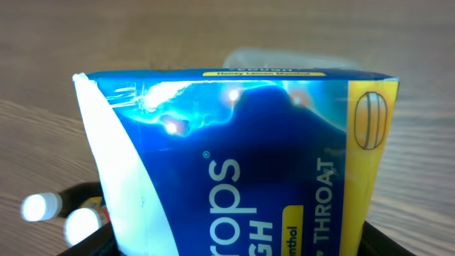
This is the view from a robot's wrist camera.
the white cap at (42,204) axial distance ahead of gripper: 145 mm.
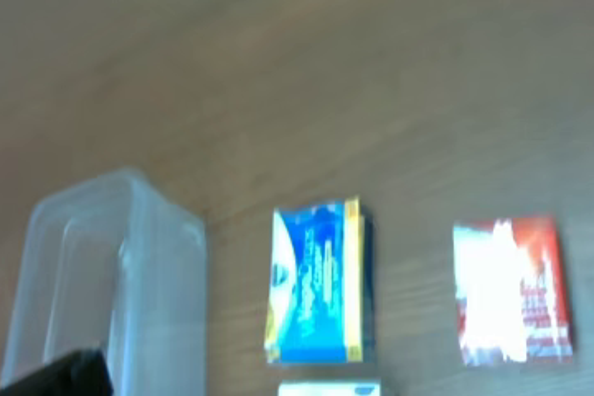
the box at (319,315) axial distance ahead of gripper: 258 mm.
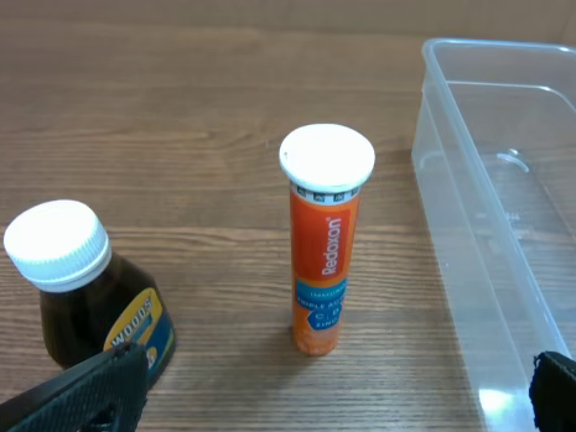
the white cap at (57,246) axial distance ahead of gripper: 48 mm.
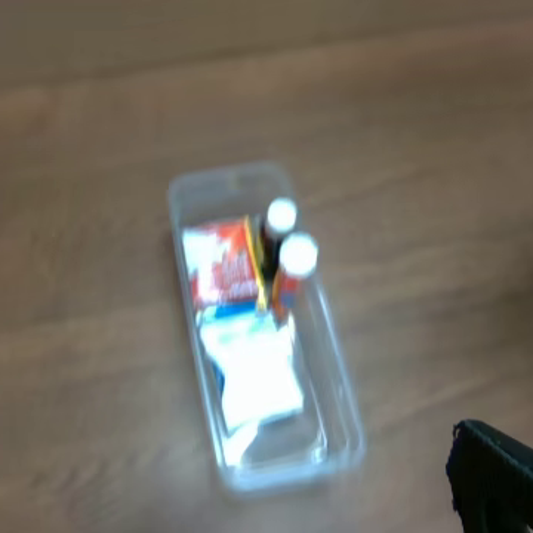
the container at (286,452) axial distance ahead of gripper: 295 mm.
